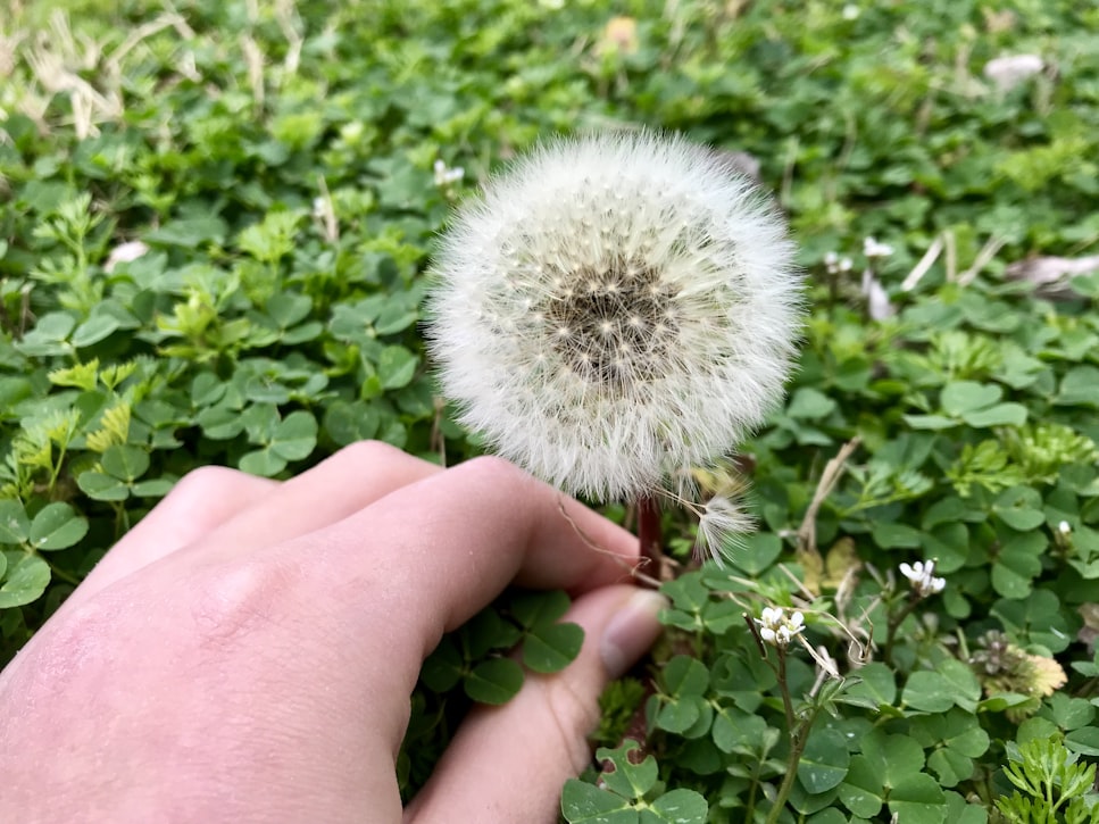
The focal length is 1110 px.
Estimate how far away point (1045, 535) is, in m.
0.171
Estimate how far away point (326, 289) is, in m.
0.210
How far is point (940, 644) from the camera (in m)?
0.164
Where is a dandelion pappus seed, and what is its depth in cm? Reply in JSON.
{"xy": [616, 316], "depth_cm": 15.3}
